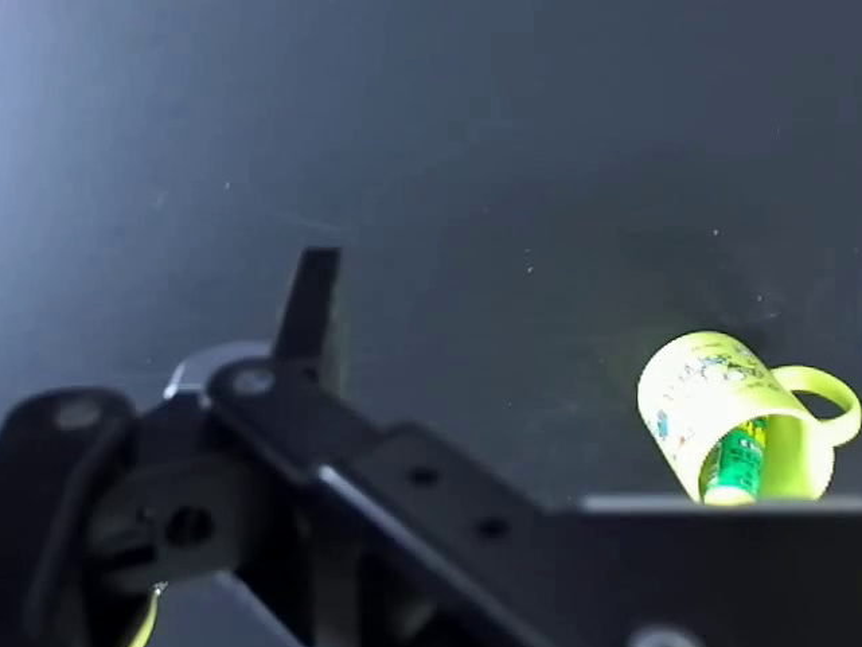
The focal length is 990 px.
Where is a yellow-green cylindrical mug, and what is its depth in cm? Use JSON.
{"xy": [710, 389], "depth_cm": 59.1}
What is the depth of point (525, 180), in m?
0.59
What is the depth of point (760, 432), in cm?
60.6
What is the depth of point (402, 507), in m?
0.09
